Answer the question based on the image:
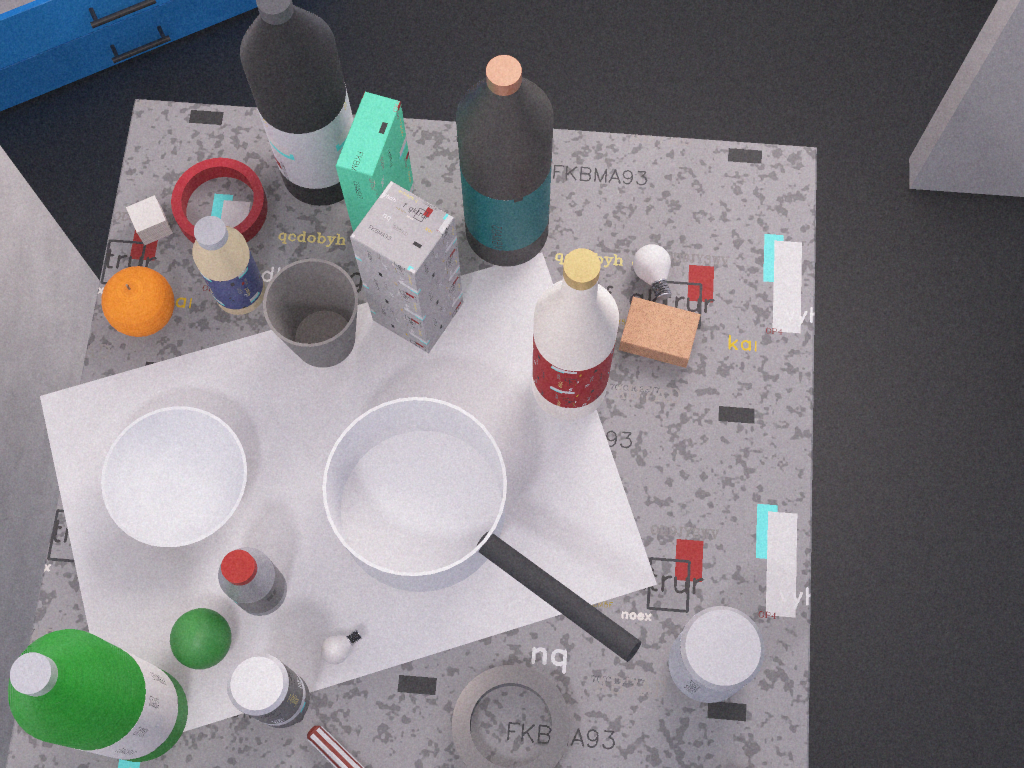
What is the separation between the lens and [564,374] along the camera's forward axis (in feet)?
4.135

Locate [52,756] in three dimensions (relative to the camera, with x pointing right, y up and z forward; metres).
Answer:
(-0.429, -0.348, 1.288)

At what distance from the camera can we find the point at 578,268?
43.96 inches

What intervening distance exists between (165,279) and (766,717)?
731 mm

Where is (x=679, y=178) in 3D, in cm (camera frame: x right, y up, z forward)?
(17.9, 22.0, 147.7)

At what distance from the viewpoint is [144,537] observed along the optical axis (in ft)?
4.314

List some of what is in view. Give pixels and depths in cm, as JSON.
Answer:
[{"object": "cup", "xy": [313, 310], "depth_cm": 142.1}, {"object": "pot", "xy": [436, 507], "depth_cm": 135.8}]

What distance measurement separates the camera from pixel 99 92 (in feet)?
8.450

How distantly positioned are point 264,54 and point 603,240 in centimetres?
41.5

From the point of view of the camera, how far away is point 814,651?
2.237m

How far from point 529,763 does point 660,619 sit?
7.35 inches

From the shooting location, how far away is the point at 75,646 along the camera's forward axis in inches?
41.86

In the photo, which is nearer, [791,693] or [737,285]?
[791,693]

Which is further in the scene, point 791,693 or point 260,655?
point 791,693

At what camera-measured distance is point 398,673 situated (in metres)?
1.311

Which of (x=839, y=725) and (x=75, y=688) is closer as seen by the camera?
(x=75, y=688)

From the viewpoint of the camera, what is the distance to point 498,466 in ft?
4.296

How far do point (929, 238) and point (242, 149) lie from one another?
1.428 metres
